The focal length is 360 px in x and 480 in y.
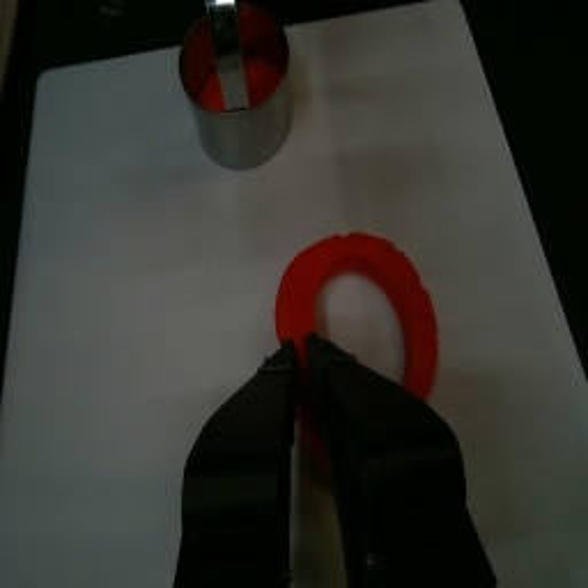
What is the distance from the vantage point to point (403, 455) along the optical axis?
72 mm

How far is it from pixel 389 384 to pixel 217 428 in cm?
4.6

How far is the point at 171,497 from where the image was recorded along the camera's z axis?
15.3 centimetres

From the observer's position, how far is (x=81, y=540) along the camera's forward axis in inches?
5.91

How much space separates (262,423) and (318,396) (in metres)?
0.042

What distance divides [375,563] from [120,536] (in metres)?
0.125

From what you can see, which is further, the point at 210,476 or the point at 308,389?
the point at 308,389

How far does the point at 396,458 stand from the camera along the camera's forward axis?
7.2 centimetres

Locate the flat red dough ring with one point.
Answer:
(361, 246)

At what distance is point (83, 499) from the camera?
15.5 centimetres

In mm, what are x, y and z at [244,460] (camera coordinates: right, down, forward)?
(-11, 25, 73)

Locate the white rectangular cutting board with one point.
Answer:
(115, 345)

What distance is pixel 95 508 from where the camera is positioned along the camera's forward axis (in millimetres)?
154

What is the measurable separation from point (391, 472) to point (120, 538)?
0.131m

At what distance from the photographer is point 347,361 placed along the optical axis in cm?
11.5

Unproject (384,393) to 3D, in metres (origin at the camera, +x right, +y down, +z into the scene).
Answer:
(0.023, 0.018, 0.093)

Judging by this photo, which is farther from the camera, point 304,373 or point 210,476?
point 304,373

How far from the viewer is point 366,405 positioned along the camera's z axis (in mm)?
88
